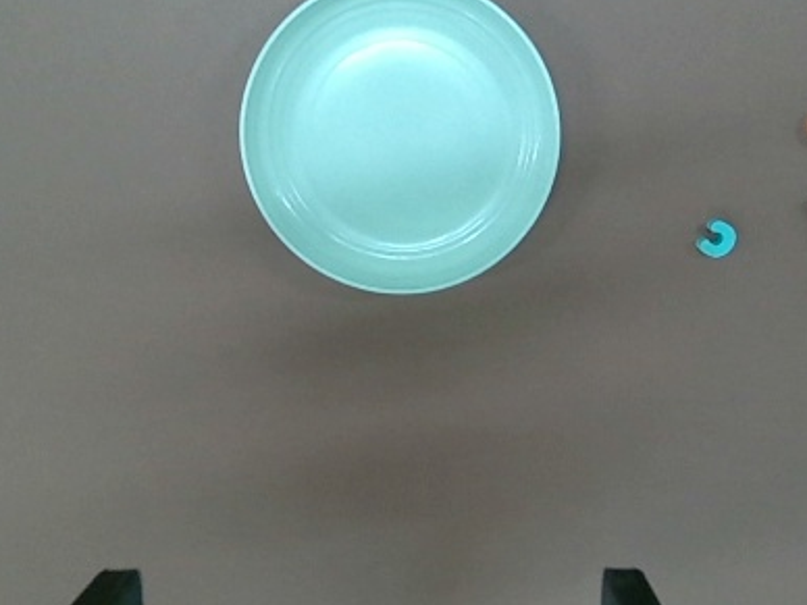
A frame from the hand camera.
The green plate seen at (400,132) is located 0.386 m from the end effector's fingertips.
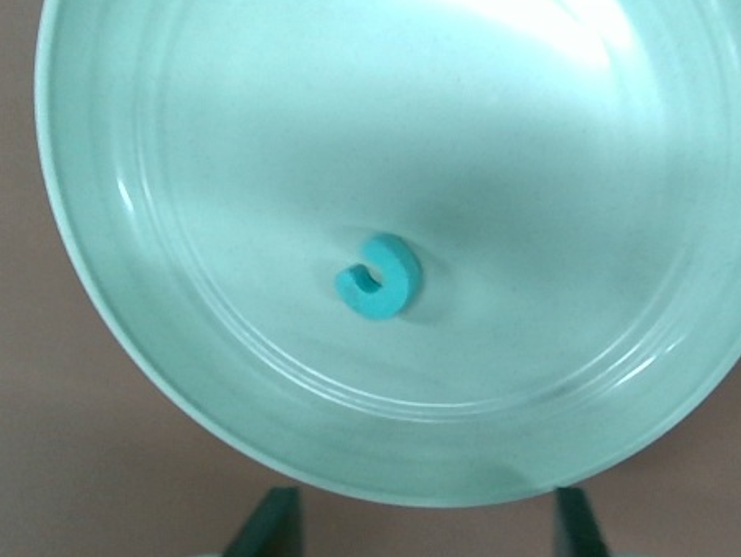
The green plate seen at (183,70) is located 0.137 m from the end effector's fingertips.
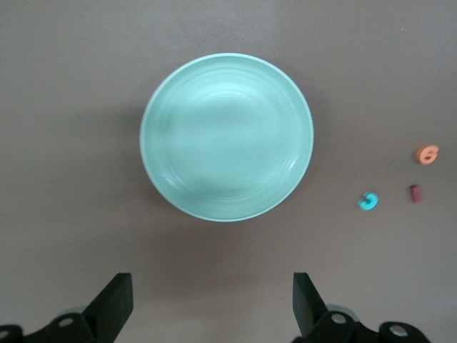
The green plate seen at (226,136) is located 0.202 m from the end effector's fingertips.
